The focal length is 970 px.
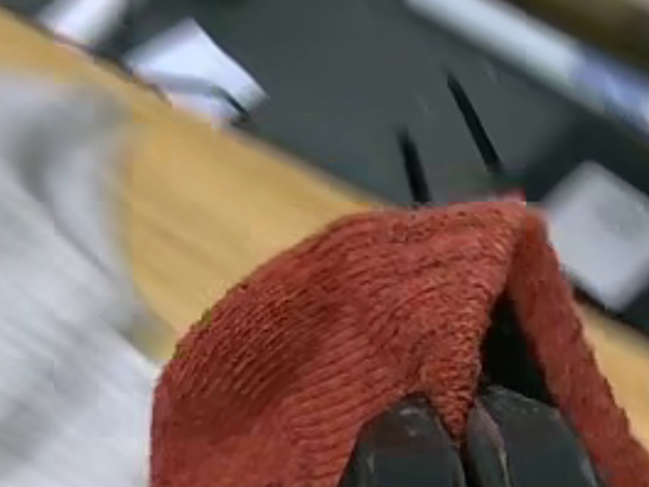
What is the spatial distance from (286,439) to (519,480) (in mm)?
52

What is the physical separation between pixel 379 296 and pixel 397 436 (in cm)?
3.1

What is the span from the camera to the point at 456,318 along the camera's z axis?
0.100m

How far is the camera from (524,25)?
1.033 metres

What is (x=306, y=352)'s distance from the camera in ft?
0.398

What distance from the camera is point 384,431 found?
0.273 ft

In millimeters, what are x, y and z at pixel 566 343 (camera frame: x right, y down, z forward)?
(28, 11, 108)

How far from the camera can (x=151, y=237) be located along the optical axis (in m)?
0.223

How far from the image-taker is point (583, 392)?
106 mm

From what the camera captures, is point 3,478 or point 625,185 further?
point 625,185

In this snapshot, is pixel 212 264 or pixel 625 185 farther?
pixel 625 185

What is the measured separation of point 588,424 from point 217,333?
0.049m

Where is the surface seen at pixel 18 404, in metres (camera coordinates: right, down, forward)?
(-0.065, 0.034, 0.205)

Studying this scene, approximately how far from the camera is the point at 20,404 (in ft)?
0.672

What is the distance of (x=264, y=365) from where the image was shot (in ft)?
0.406

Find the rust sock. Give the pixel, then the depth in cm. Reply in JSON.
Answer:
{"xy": [394, 348], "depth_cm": 10.6}

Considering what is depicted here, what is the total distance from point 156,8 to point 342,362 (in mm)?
1053
